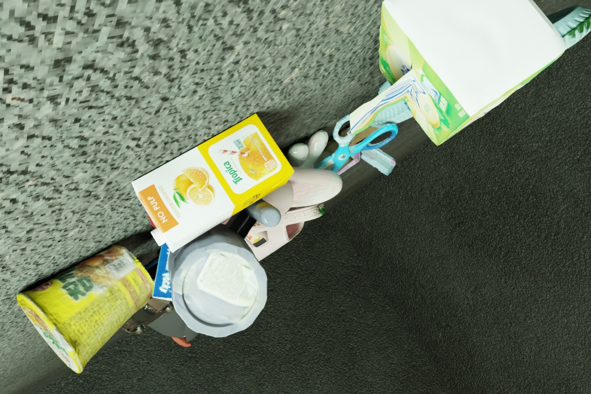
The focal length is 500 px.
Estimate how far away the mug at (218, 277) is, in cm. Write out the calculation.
Opposite edges: (248, 207), (247, 328)
True span ~ 10.9 cm
Apparent span = sqrt((248 - 247)**2 + (328 - 207)**2) = 121 px
Distance = focal length * true span / apparent span = 500 * 10.9 / 121 = 45.0 cm
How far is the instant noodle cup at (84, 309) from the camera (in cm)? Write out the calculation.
Opposite edges: (43, 338), (138, 259)
True span ~ 12.6 cm
Apparent span = sqrt((138 - 43)**2 + (338 - 259)**2) = 124 px
Distance = focal length * true span / apparent span = 500 * 12.6 / 124 = 50.8 cm
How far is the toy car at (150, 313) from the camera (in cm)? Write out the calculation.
Opposite edges: (125, 331), (169, 299)
True span ~ 7.4 cm
Apparent span = sqrt((169 - 125)**2 + (331 - 299)**2) = 54 px
Distance = focal length * true span / apparent span = 500 * 7.4 / 54 = 68.5 cm
